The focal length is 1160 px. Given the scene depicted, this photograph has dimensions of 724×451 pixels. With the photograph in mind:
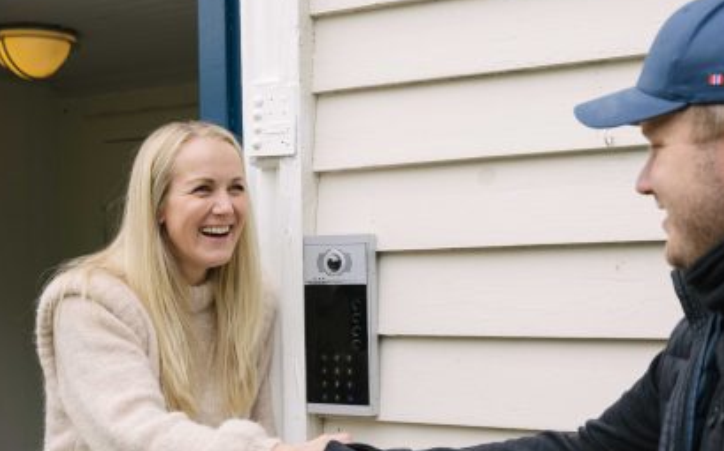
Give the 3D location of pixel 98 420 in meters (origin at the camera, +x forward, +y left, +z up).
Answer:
(2.15, 0.49, -0.36)

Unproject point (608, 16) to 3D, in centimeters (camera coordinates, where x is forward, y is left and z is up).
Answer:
(225, -47, 40)

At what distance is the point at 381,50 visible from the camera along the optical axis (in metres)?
2.53

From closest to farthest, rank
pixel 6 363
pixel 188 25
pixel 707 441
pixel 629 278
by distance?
pixel 707 441 < pixel 629 278 < pixel 188 25 < pixel 6 363

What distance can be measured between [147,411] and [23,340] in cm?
394

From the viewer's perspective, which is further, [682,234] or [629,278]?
[629,278]

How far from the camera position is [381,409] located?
250cm

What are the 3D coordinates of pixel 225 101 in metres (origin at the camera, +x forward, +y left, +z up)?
(2.66, 0.31, 0.28)

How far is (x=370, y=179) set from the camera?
100.0 inches

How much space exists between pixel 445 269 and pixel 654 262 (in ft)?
1.47

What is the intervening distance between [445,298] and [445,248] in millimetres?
104

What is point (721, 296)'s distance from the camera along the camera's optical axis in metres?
1.42

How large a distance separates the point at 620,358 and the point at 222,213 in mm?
844

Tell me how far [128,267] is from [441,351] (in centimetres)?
67

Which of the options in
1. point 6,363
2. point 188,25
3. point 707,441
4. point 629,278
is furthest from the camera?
point 6,363

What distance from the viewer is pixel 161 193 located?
240 centimetres

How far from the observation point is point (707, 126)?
1.45 meters

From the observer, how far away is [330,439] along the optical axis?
2.12 m

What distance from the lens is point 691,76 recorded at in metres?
1.44

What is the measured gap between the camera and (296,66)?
2584 mm

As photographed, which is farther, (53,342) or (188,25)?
(188,25)

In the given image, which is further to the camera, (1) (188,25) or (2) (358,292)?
(1) (188,25)

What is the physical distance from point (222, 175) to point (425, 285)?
0.48 metres
